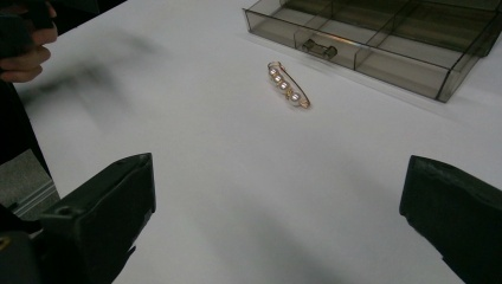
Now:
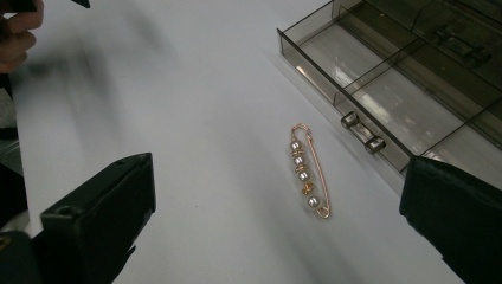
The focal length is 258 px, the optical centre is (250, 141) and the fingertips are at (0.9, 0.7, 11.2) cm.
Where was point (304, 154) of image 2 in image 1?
[281, 75]
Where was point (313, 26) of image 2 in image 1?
[269, 8]
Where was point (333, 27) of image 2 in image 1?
[283, 10]
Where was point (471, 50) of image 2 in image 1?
out of view
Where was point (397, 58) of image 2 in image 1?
[331, 11]
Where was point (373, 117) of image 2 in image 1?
[324, 31]
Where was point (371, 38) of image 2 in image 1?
[310, 8]
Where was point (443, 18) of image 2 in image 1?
out of view
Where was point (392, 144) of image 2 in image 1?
[341, 41]
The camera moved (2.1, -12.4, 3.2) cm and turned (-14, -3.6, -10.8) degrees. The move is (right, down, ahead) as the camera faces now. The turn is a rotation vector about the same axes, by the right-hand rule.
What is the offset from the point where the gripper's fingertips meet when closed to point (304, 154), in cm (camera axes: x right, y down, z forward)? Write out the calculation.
In image 1: (281, 75)
Lens distortion: small
Corrected for the turn = (281, 75) rotated by (14, 3.6, 10.8) degrees = (321, 11)
Disparity in y = 11 - 154 = -143 px
Pixels from centre = 11 - 141 = -130 px
Depth = (focal length * move down - pixels from centre * move ahead) / disparity = (258 * (-12.4) - (-130) * 3.2) / (-143) = (-3199.2 - (-416)) / (-143) = -2783.2 / (-143) = 19.5 cm
Right of the camera = (x - centre x) * depth / focal length = (304 - 250) * 19.5 / 258 = 4.1 cm
Down from the camera = (y - centre y) * depth / focal length = (154 - 141) * 19.5 / 258 = 1.0 cm
Offset = (right, down, depth) - fingertips = (4.1, 1.0, 19.5) - (0.9, 0.7, 11.2) = (3.2, 0.3, 8.3) cm
Between the fingers? no
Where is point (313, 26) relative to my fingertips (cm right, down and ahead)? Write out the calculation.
In image 1: (269, 8)
Lens distortion: small
Corrected for the turn = (269, 8) rotated by (14, 3.6, 10.8) degrees = (326, -78)
Disparity in y = -78 - 26 = -104 px
Pixels from centre = -78 - 141 = -219 px
Depth = (focal length * move down - pixels from centre * move ahead) / disparity = (258 * (-12.4) - (-219) * 3.2) / (-104) = (-3199.2 - (-700.8)) / (-104) = -2498.4 / (-104) = 24.0 cm
Right of the camera = (x - centre x) * depth / focal length = (313 - 250) * 24.0 / 258 = 5.9 cm
Down from the camera = (y - centre y) * depth / focal length = (26 - 141) * 24.0 / 258 = -10.7 cm
Offset = (right, down, depth) - fingertips = (5.9, -10.7, 24.0) - (0.9, 0.7, 11.2) = (5.0, -11.4, 12.8) cm
Between the fingers? no
